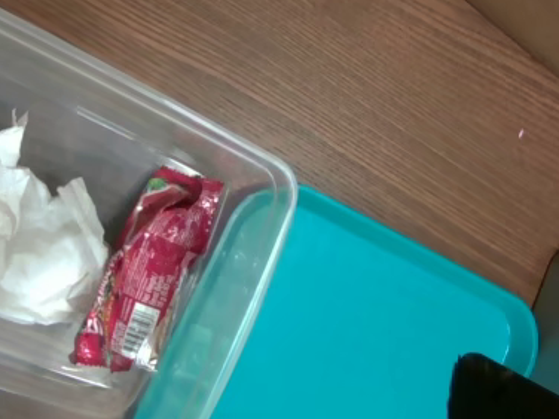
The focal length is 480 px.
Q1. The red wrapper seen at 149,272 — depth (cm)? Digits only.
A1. 29.5

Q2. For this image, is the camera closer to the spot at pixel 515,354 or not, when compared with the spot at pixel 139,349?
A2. No.

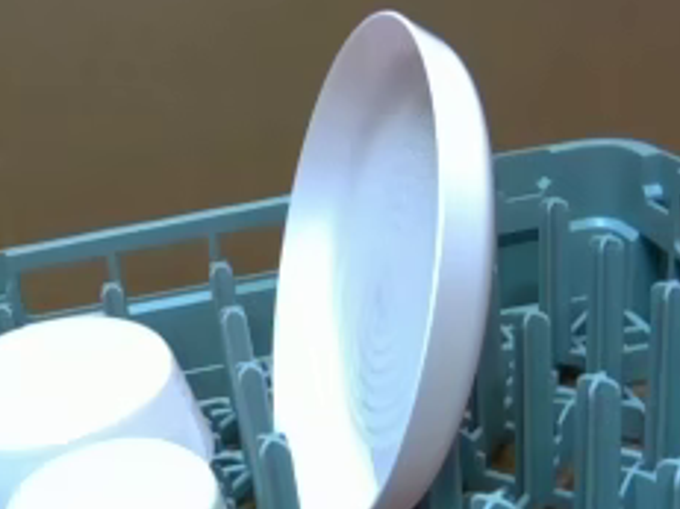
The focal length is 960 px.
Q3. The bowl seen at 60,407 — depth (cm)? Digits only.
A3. 33.2

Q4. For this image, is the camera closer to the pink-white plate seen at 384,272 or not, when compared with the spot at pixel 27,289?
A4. Yes.

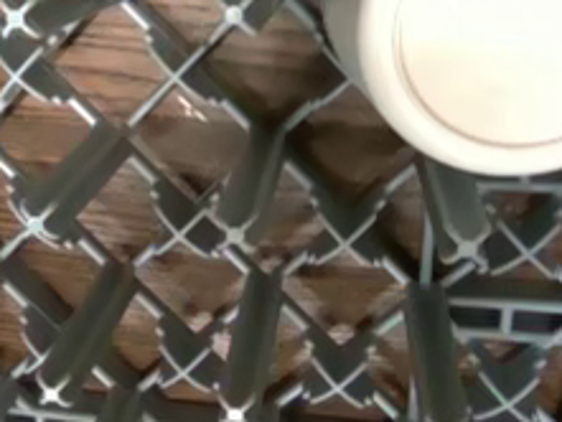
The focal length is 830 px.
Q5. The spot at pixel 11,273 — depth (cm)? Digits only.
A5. 30.1

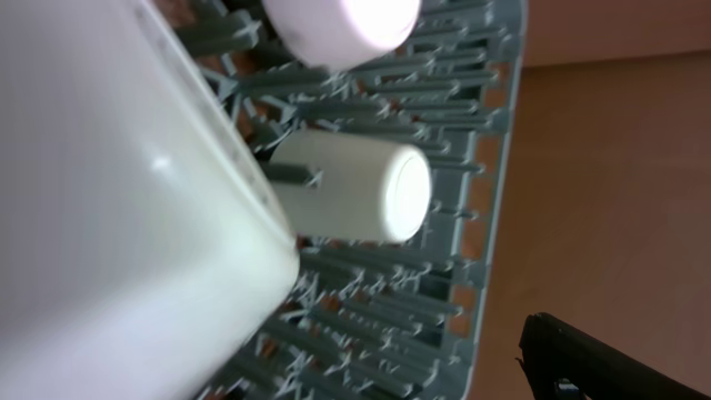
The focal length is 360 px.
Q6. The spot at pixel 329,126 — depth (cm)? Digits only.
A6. 29.3

